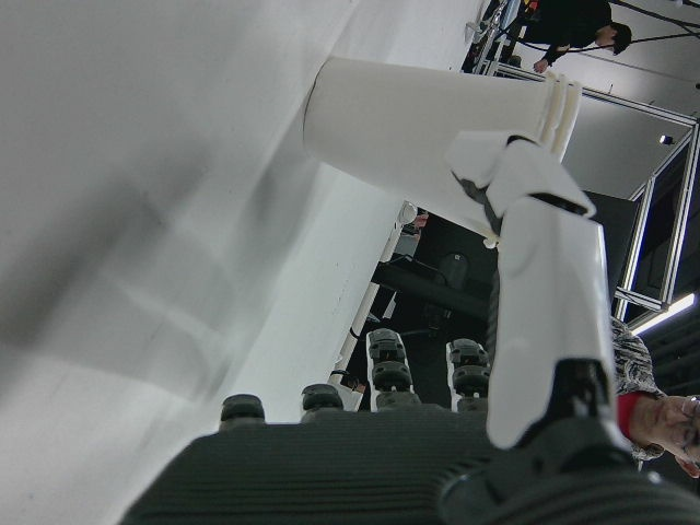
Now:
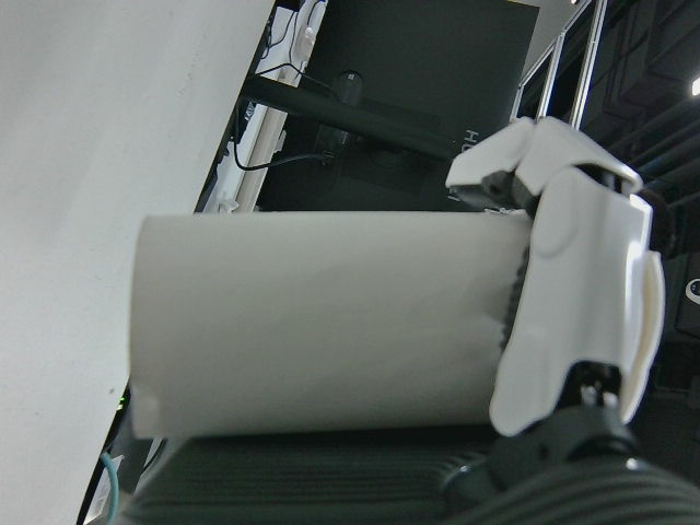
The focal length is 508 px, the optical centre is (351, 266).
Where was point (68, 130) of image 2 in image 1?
[265, 379]
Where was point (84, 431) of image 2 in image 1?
out of view
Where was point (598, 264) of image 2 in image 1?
moved
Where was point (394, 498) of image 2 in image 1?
on the gripper
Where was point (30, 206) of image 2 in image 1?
hidden
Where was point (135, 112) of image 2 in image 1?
[302, 343]
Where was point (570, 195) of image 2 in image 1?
moved
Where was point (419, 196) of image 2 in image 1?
hidden
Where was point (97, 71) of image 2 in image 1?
[289, 330]
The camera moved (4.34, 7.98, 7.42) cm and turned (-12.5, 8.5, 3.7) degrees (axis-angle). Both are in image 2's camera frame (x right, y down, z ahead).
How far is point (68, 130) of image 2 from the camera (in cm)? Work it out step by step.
In image 1: (265, 379)
Lens distortion: small
Corrected for the turn = (265, 379) rotated by (12.5, -8.5, -3.7) degrees = (192, 276)
Parallax in y = 276 − 130 = 146 px
Pixels from centre = 276 − 266 = 10 px
Depth = (focal length × move down − pixels from centre × move ahead) / parallax = (508 × 7.98 − 10 × 7.42) / 146 = (4053.84 − 74.2) / 146 = 3979.64 / 146 = 27.3 cm
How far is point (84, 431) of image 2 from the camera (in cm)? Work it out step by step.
In image 1: out of view, so can't triangulate
Estimated depth ≈ 41.2 cm
